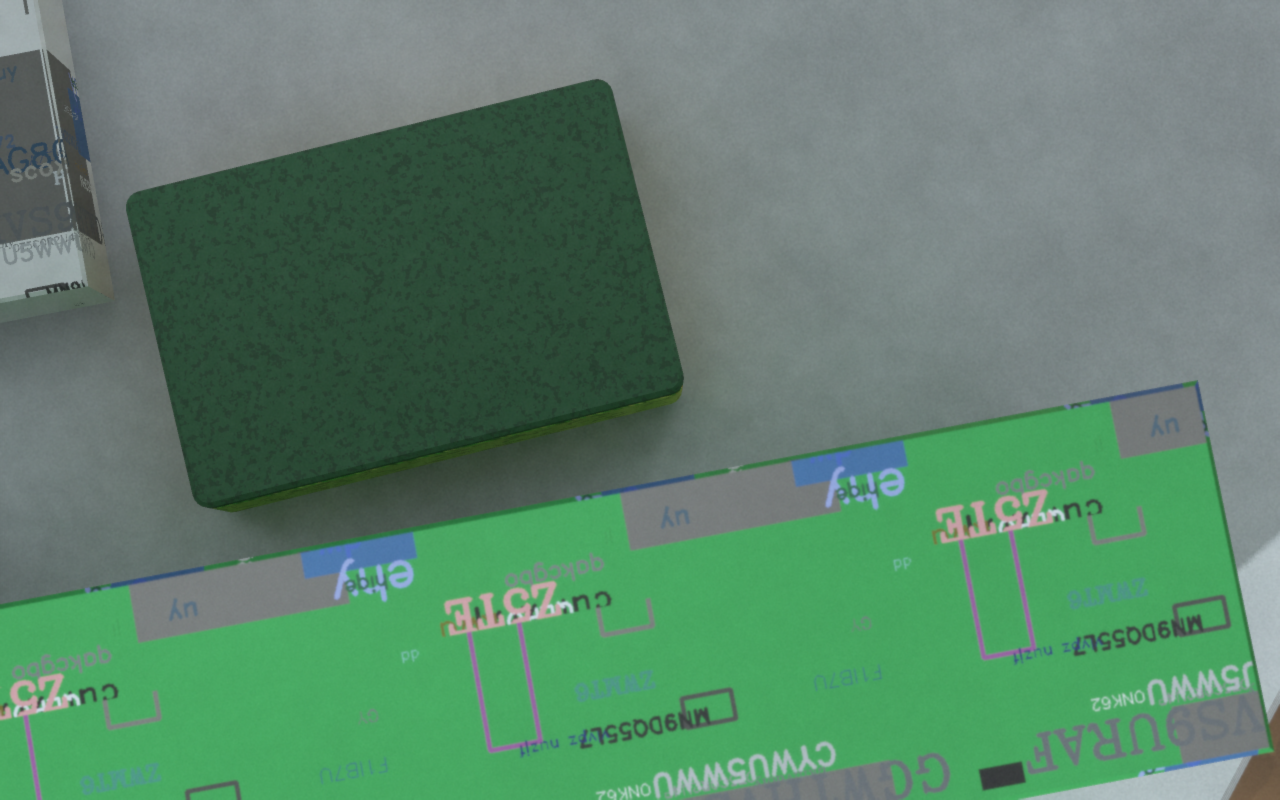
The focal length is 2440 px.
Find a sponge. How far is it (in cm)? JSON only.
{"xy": [405, 297], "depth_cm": 50.1}
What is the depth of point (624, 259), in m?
0.501
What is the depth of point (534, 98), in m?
0.504
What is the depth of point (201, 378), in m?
0.500
